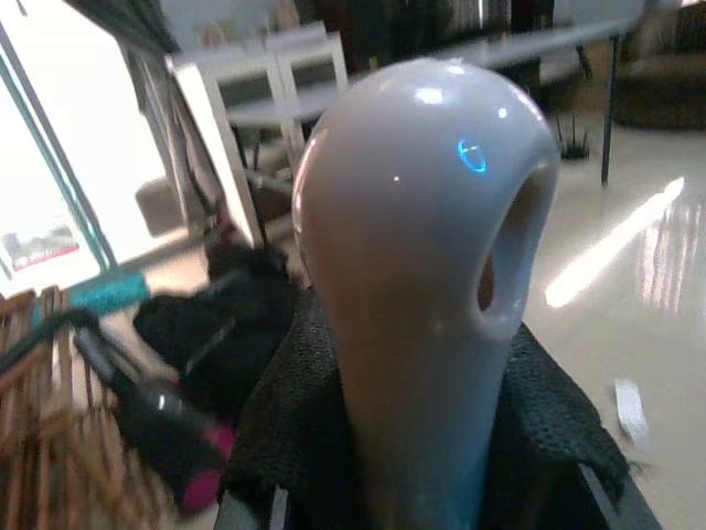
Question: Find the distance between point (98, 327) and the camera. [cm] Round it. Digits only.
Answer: 98

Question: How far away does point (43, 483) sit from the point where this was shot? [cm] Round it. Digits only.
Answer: 78

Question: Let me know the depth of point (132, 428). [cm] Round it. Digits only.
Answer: 89

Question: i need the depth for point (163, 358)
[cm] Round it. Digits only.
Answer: 99

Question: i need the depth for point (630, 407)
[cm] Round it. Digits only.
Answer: 98

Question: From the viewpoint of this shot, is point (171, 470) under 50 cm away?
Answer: No

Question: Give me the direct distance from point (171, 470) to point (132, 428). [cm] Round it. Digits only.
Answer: 12

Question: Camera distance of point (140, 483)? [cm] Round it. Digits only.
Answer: 96

